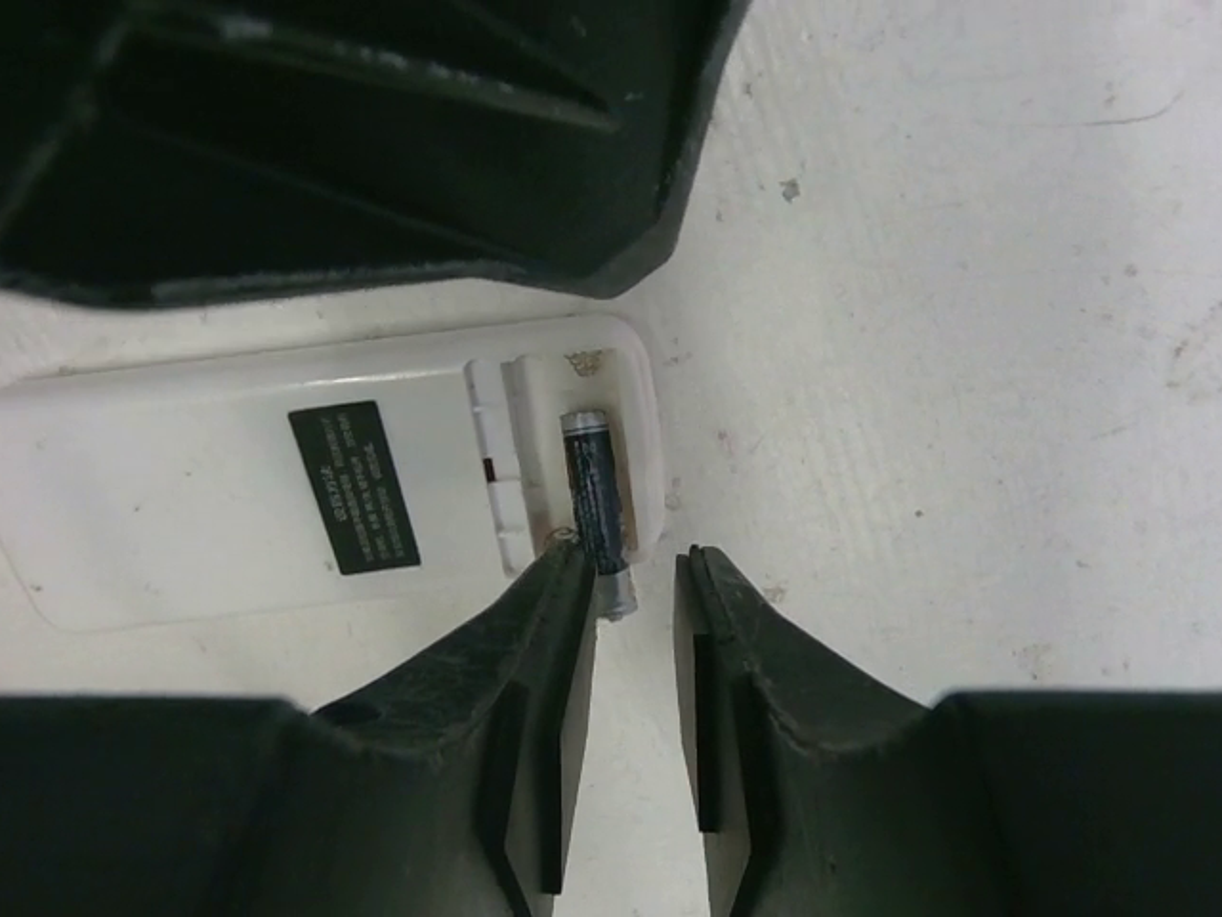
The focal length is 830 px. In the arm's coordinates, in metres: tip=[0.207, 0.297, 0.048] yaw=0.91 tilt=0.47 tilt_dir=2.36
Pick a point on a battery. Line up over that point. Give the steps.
Battery: at (585, 425)
Where the gripper would land: (626, 499)
Gap right in the image ≈ -0.008 m
Gap up in the image ≈ 0.015 m
Image right, in the arm's axes = (cos(yaw), sin(yaw)) = (cos(0.91), sin(0.91)) = (0.614, 0.790)
Image up, in the arm's axes = (-sin(yaw), cos(yaw)) = (-0.790, 0.614)
Move = gap right × image right + gap up × image up = -0.008 × (0.614, 0.790) + 0.015 × (-0.790, 0.614) = (-0.017, 0.003) m
New position = tip + move = (0.207, 0.297) + (-0.017, 0.003) = (0.190, 0.300) m
Distance to move = √((-0.017)² + 0.003²) = 0.017 m
Already lined up (within 0.02 m)? 0.017 < 0.02, so yes
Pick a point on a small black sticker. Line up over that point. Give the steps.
Small black sticker: at (342, 444)
Where the gripper would land: (626, 499)
Gap right in the image ≈ -0.054 m
Gap up in the image ≈ 0.015 m
Image right, in the arm's axes = (cos(yaw), sin(yaw)) = (cos(0.91), sin(0.91)) = (0.614, 0.790)
Image up, in the arm's axes = (-sin(yaw), cos(yaw)) = (-0.790, 0.614)
Move = gap right × image right + gap up × image up = -0.054 × (0.614, 0.790) + 0.015 × (-0.790, 0.614) = (-0.045, -0.033) m
New position = tip + move = (0.207, 0.297) + (-0.045, -0.033) = (0.162, 0.264) m
Distance to move = √((-0.045)² + (-0.033)²) = 0.056 m
Already lined up (within 0.02 m)? 0.056 ≥ 0.02, so no
